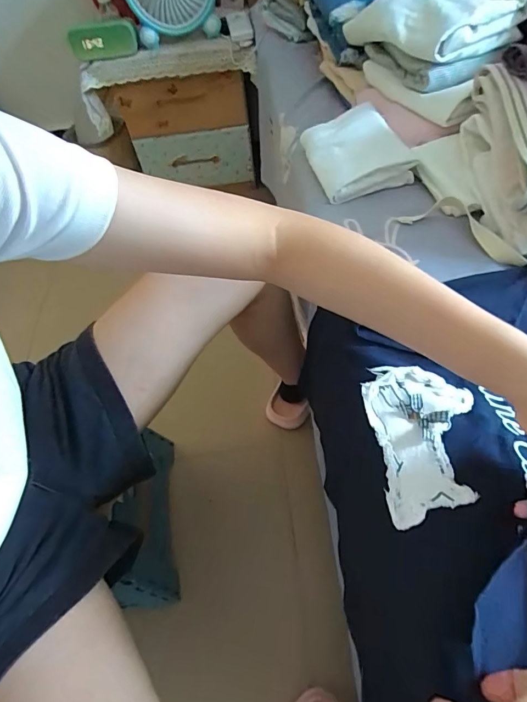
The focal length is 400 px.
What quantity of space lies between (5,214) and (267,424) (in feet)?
2.165

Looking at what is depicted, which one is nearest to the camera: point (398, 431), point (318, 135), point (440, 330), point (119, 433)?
point (440, 330)

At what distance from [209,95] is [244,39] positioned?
0.574 ft

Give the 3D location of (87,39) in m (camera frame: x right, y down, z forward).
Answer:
(-0.391, -0.693, 0.866)

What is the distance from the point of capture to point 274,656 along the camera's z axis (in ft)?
2.029

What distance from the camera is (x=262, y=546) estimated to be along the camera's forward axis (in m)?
0.723

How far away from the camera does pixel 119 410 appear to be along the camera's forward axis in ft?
1.581

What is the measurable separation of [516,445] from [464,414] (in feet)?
0.144

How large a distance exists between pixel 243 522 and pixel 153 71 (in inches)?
40.29

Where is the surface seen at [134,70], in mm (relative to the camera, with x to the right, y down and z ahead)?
(-306, -665, 923)

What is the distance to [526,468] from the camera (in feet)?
1.006

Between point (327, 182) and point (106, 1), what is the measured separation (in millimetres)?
844

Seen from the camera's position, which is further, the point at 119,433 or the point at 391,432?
the point at 119,433

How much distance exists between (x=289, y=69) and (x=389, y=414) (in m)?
0.866

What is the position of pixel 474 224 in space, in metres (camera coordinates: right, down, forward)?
(0.256, -0.155, 0.474)

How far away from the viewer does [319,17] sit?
69.7 centimetres

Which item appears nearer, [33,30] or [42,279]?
[42,279]

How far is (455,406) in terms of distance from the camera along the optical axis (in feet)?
1.104

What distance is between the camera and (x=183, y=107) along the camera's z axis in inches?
41.82

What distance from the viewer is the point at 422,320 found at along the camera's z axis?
276 millimetres

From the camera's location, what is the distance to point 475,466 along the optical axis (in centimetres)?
30.8

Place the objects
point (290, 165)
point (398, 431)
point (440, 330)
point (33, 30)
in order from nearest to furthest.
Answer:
point (440, 330) < point (398, 431) < point (290, 165) < point (33, 30)

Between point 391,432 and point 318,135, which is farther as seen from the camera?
point 318,135
